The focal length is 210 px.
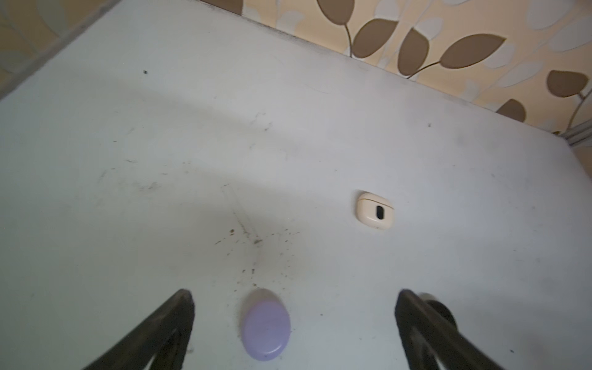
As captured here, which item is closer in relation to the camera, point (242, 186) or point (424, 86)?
point (242, 186)

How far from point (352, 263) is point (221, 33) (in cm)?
46.2

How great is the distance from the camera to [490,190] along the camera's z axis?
0.40 m

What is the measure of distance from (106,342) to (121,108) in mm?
263

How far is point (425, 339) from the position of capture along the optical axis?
0.07 metres

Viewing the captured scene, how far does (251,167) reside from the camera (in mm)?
296

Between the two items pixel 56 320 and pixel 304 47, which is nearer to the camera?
pixel 56 320

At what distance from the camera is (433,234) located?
32.3 centimetres

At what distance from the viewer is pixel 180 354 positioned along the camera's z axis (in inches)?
3.37

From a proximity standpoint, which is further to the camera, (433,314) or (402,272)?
(402,272)

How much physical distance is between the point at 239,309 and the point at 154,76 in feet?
1.13

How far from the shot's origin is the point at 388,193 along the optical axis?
1.103 ft

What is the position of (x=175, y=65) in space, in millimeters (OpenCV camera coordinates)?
(-202, -186, 346)

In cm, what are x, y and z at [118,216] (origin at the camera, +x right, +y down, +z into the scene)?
(-19.7, 3.3, 22.8)

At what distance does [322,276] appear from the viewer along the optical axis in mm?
254

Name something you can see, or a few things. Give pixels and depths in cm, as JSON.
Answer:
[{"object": "lavender case", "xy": [266, 325], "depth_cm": 20.1}, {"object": "cream case", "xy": [375, 210], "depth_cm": 28.6}]

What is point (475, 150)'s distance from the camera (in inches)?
17.72
